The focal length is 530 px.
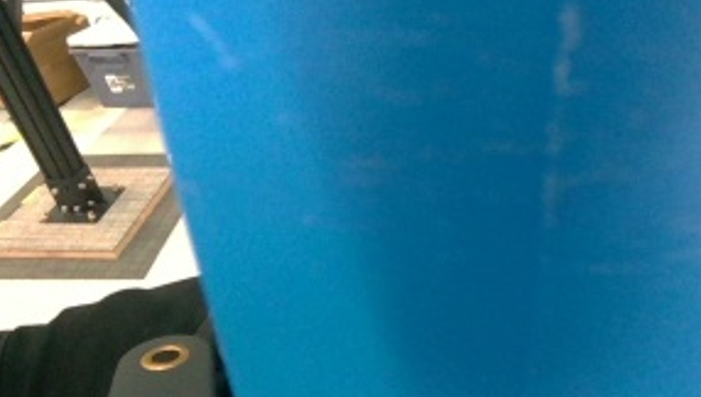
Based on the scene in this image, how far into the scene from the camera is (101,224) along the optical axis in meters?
1.56

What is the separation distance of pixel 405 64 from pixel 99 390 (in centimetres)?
36.4

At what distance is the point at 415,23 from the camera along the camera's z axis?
40 millimetres

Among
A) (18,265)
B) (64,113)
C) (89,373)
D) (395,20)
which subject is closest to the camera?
(395,20)

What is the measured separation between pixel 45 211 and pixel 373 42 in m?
1.85

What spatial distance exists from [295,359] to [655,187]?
0.127 feet

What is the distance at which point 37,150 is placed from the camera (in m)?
1.46

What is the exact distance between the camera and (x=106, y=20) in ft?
8.19

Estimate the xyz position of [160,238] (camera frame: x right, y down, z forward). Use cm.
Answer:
(-51.5, 11.3, 149.9)

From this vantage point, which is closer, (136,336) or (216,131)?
(216,131)

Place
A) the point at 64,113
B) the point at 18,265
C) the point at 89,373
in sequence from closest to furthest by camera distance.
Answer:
1. the point at 89,373
2. the point at 18,265
3. the point at 64,113

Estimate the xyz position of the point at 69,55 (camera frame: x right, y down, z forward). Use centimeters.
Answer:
(-114.8, -58.6, 232.3)

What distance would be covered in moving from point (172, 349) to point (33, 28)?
262.1 cm

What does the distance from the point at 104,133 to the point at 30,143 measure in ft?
2.13

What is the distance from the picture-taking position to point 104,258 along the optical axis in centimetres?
145.2

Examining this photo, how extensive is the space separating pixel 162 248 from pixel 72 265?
0.23 meters

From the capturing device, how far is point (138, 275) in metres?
1.38

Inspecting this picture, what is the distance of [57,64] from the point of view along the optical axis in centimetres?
233.8

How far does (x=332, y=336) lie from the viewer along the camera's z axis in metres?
0.05

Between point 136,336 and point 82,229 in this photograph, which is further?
point 82,229

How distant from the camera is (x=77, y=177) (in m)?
1.54

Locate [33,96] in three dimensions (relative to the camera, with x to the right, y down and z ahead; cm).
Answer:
(-77.2, -24.6, 138.1)

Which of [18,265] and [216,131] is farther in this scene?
[18,265]
